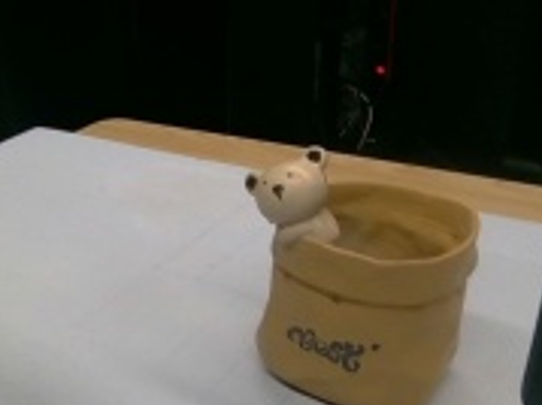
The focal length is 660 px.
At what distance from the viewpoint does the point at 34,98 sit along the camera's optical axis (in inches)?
58.35

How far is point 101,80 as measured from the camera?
157.6 cm

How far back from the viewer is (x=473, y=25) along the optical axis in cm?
172.5

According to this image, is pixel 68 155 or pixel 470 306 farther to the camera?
pixel 68 155

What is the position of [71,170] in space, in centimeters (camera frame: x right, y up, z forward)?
(-16.4, 2.7, 52.6)

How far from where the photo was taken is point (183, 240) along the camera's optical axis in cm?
41.6

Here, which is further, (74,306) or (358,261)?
(74,306)

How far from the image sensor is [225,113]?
1547 millimetres

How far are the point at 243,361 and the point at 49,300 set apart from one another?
0.123m

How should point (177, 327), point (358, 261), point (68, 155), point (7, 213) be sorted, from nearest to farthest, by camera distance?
point (358, 261) → point (177, 327) → point (7, 213) → point (68, 155)

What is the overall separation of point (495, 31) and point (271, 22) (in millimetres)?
523

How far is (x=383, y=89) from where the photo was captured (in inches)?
80.20

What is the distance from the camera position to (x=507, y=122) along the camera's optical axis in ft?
5.537

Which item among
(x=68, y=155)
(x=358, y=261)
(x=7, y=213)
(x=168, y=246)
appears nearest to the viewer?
(x=358, y=261)

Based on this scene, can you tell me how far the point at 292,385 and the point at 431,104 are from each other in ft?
5.641

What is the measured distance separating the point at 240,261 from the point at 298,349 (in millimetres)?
126

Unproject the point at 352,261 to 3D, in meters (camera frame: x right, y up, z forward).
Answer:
(0.028, -0.022, 0.246)

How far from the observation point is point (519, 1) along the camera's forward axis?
1.587 meters

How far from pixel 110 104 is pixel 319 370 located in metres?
1.415

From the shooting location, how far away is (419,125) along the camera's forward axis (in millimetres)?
1979

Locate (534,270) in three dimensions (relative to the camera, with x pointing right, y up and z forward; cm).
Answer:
(13.8, -3.8, 38.0)

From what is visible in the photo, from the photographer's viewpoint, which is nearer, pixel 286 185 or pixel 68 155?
pixel 286 185

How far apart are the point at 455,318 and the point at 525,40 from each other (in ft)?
4.918
